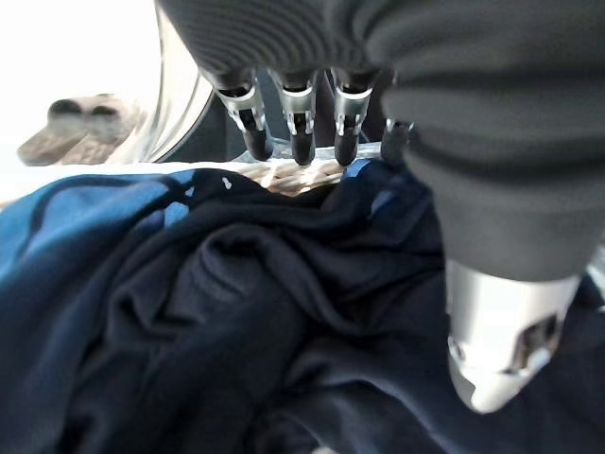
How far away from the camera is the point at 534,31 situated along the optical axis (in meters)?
0.040

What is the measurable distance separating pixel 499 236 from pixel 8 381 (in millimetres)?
170

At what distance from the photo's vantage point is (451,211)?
6.2cm

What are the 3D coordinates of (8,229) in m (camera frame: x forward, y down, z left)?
(0.126, -0.006, 0.128)

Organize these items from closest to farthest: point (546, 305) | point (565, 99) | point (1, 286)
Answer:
point (565, 99) < point (546, 305) < point (1, 286)

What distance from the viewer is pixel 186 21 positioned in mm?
69

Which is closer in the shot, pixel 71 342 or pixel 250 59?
pixel 250 59

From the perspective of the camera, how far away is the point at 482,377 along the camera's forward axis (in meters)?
0.083

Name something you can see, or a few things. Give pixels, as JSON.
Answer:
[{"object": "dark blue garment", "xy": [227, 312]}]

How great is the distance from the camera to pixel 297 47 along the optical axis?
0.070 meters

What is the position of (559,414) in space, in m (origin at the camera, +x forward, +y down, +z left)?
(0.135, 0.078, -0.115)

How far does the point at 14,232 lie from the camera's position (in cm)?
12.6

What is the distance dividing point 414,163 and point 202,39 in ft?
0.198

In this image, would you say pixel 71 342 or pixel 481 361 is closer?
pixel 481 361

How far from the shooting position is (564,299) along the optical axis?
0.066m

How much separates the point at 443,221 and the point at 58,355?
0.149m

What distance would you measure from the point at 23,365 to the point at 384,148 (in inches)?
7.23

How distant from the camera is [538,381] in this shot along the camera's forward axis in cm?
14.0
